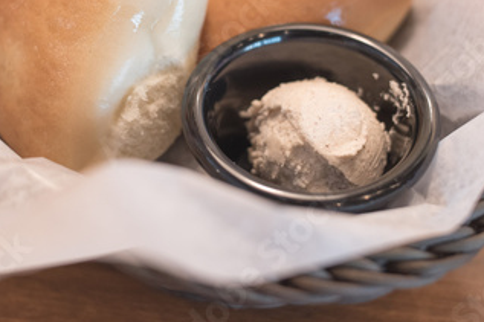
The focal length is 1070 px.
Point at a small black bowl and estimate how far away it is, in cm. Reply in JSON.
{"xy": [310, 61], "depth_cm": 29.8}
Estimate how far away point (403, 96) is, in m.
0.284
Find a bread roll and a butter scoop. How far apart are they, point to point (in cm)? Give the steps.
Bread roll: pixel (87, 26), depth ≈ 28.0 cm
Butter scoop: pixel (315, 138), depth ≈ 27.3 cm
Difference in the image plane ≈ 6.6 cm
Depth difference = 28.0 − 27.3 = 0.7 cm
Straight-line distance = √(difference in the image plane² + depth difference²) = √(6.6² + 0.7²) = 6.6 cm
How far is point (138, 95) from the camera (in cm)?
28.6
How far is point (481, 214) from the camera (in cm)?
25.0
